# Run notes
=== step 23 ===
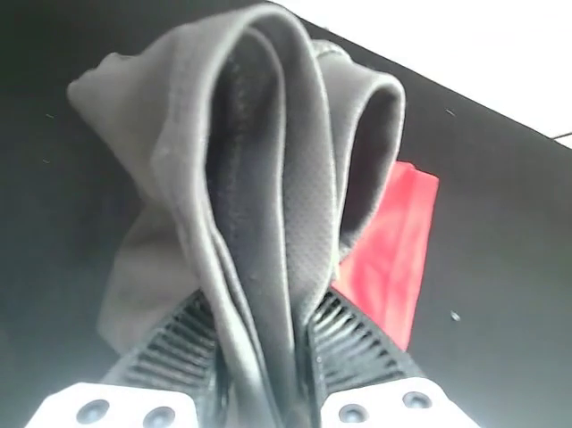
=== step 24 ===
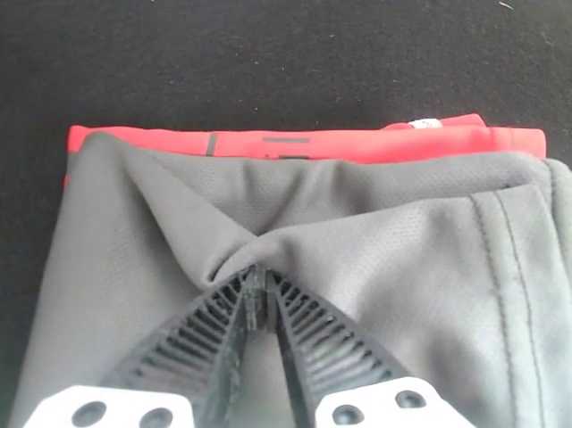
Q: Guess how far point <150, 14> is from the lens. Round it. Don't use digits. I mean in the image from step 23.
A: thirty-four centimetres
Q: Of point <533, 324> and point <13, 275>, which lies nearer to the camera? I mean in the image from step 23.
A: point <13, 275>
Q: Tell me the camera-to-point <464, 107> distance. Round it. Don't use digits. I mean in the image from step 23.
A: forty-five centimetres
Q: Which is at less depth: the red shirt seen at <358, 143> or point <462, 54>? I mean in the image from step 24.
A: the red shirt seen at <358, 143>
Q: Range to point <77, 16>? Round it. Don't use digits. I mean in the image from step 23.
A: thirty-two centimetres
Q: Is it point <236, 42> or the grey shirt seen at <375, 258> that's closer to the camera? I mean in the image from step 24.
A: the grey shirt seen at <375, 258>
